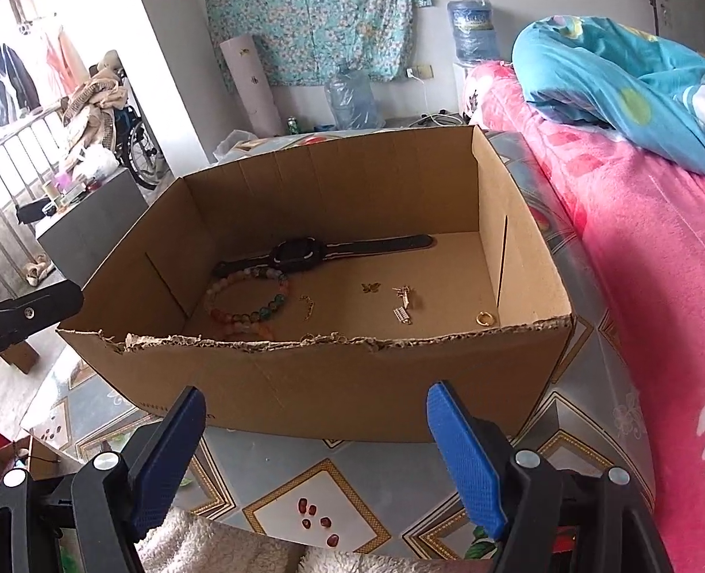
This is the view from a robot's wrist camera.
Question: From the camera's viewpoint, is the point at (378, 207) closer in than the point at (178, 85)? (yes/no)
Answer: yes

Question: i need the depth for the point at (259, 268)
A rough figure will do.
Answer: About 14 inches from the camera.

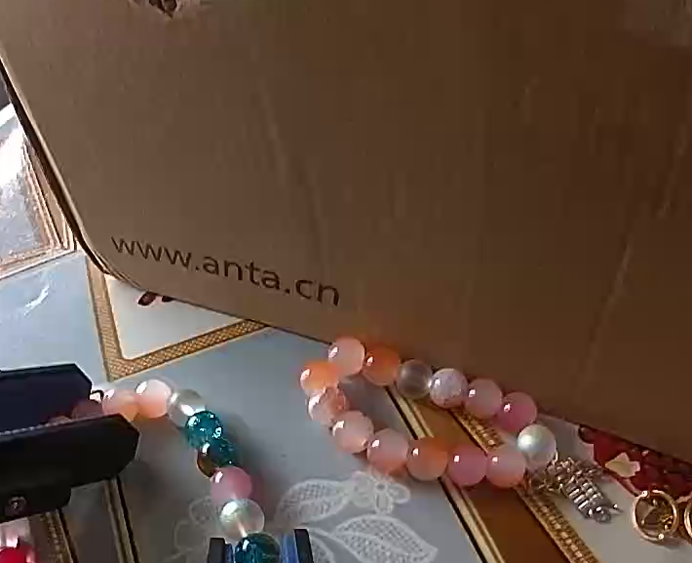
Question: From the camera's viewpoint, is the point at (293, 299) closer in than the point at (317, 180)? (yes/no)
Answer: no

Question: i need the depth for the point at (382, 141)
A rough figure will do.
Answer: About 5 inches from the camera.

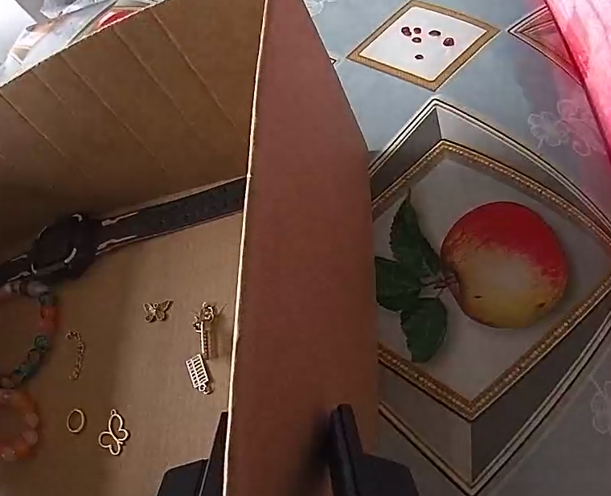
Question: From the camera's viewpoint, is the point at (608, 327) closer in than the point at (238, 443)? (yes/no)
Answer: no

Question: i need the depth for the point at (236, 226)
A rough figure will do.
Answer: About 10 inches from the camera.

